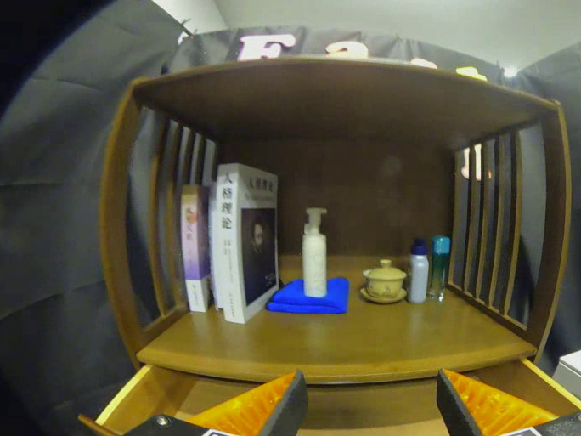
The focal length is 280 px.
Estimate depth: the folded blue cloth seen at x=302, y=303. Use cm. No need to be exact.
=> Its depth is about 44 cm.
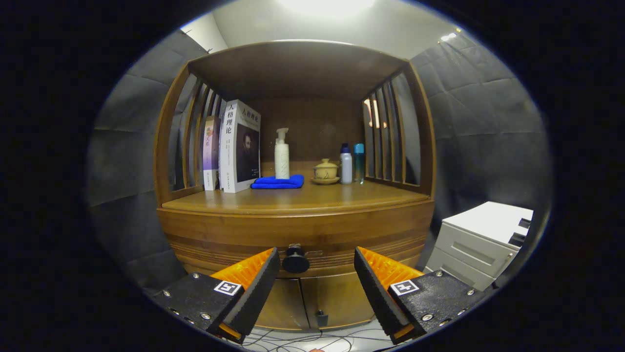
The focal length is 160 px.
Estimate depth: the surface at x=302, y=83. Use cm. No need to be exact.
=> Its depth is about 42 cm.
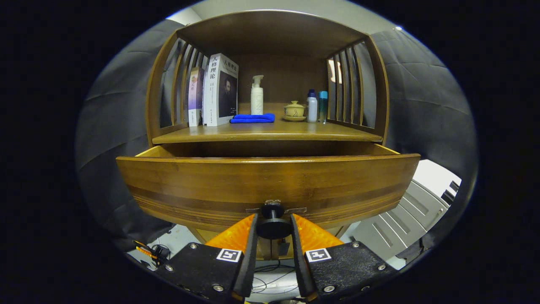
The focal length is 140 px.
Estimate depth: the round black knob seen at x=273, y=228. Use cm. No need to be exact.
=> Its depth is about 11 cm.
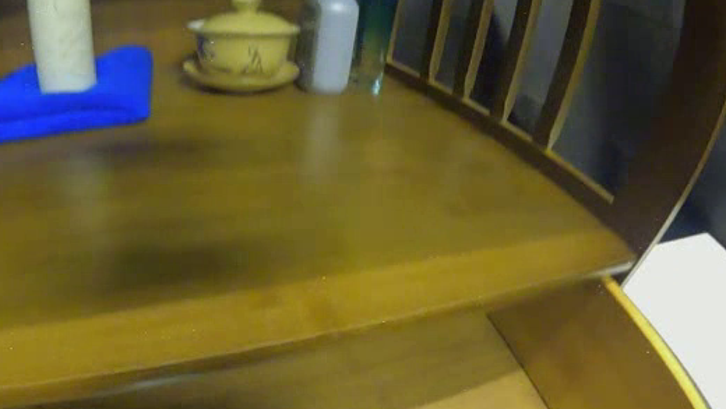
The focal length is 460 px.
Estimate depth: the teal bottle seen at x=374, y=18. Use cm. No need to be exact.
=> Its depth is about 36 cm.
